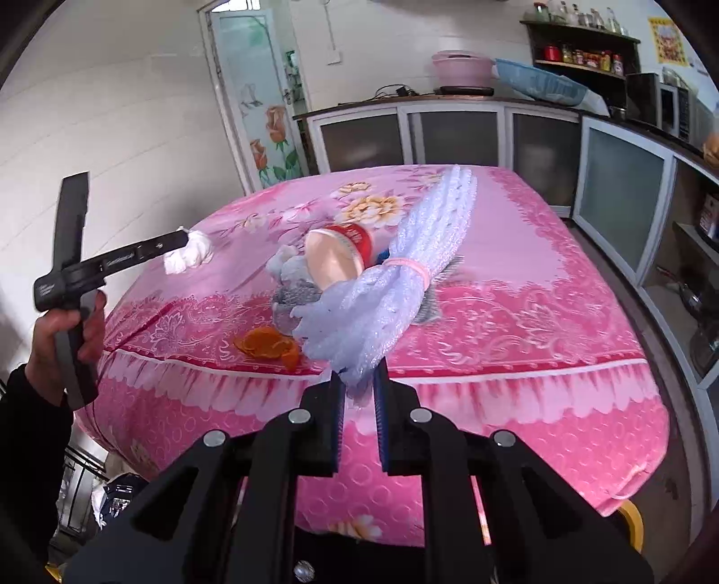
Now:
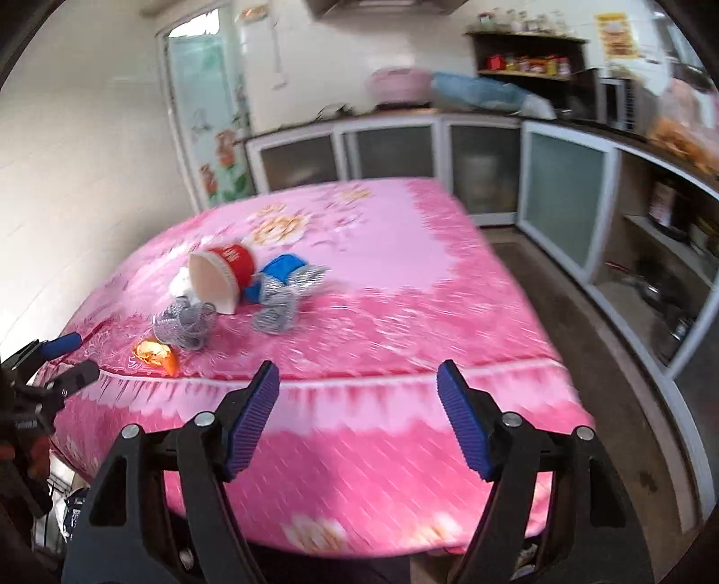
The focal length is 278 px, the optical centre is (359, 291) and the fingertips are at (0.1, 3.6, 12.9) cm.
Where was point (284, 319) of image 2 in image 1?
[427, 309]
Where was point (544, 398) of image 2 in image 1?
[645, 392]
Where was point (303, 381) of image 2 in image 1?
[460, 375]
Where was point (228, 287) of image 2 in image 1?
[359, 271]
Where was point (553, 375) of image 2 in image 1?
[646, 373]
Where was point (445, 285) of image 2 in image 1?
[560, 282]
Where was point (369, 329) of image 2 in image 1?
[508, 323]
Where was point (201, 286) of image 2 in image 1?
[322, 268]
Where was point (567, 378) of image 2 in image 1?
[653, 376]
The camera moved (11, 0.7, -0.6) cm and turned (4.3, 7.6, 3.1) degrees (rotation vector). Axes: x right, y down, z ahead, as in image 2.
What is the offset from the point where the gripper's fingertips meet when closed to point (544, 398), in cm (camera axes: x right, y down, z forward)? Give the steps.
In image 1: (645, 392)
Lens distortion: too large to triangulate
Estimated depth ≈ 18.3 cm
Right of the camera ≈ 15.6 cm
Down from the camera ≈ 9.0 cm
From the fingertips = (right, down, depth) − fingertips = (15.6, 9.0, 18.3) − (0.1, 3.6, 12.9) = (15.5, 5.4, 5.4) cm
Between the fingers? no
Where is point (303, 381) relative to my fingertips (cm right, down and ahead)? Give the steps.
In image 1: (460, 375)
Lens distortion: too large to triangulate
Estimated depth ≈ 22.7 cm
Right of the camera ≈ -4.8 cm
Down from the camera ≈ 7.7 cm
From the fingertips = (right, down, depth) − fingertips = (-4.8, 7.7, 22.7) − (0.1, 3.6, 12.9) = (-4.9, 4.1, 9.8) cm
Between the fingers? no
